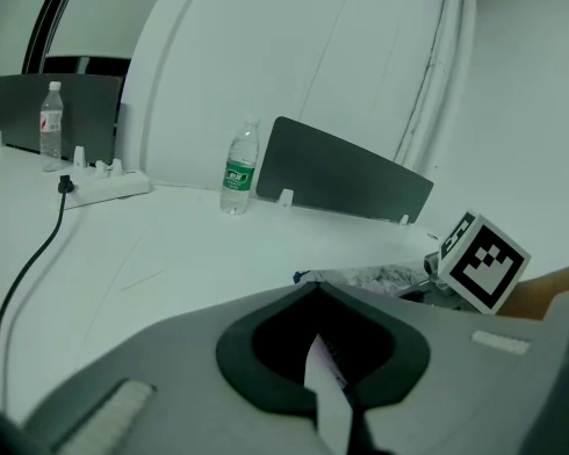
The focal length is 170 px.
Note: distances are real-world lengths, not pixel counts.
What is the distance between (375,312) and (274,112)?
0.590 m

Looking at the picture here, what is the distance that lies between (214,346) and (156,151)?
62.4 cm

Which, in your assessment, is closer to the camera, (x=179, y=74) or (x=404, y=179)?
(x=179, y=74)

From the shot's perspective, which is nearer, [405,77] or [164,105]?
[164,105]

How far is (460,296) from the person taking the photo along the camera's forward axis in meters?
0.099

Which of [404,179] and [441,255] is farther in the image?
[404,179]

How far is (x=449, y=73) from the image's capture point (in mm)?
461

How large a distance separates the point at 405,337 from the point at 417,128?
847 mm

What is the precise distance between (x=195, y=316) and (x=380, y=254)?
1.533ft

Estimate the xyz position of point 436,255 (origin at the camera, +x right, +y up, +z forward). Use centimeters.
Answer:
(16.8, -3.9, 15.5)

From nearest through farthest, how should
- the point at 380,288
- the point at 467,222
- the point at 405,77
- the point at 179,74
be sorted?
the point at 467,222, the point at 380,288, the point at 179,74, the point at 405,77

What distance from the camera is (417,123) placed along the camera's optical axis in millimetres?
538

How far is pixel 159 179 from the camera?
51.5 cm

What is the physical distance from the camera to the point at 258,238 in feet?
1.200

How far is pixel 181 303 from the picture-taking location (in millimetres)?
199

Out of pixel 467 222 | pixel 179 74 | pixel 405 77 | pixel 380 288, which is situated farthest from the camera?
pixel 405 77

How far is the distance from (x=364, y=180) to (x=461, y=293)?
53.3cm

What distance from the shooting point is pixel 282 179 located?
0.501 m

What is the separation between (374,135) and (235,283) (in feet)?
2.395

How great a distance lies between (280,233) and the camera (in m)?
0.406

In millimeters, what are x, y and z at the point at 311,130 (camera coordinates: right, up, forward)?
(70, 268, 433)

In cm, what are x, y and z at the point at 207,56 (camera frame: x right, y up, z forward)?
(-25.1, 48.1, 35.7)

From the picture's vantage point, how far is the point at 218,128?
18.96 inches
